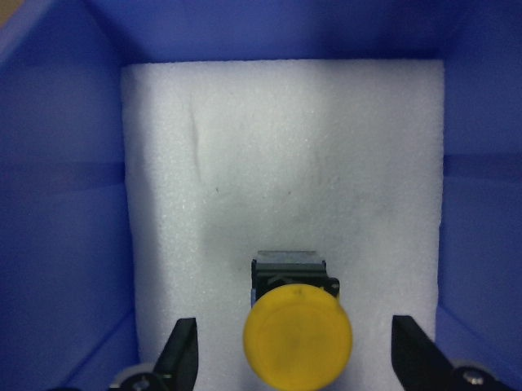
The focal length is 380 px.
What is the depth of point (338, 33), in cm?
18.4
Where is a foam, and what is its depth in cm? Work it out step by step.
Location: (254, 155)
Edges: (130, 226), (438, 224)
Apparent size = √((438 - 130)² + (226 - 224)²) = 308 px
Physical size ≈ 16.8 cm
Distance from the camera = focal length × physical size / apparent size = 380 × 16.8 / 308 = 20.7 cm
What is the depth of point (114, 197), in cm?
19.4
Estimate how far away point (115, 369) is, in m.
0.187
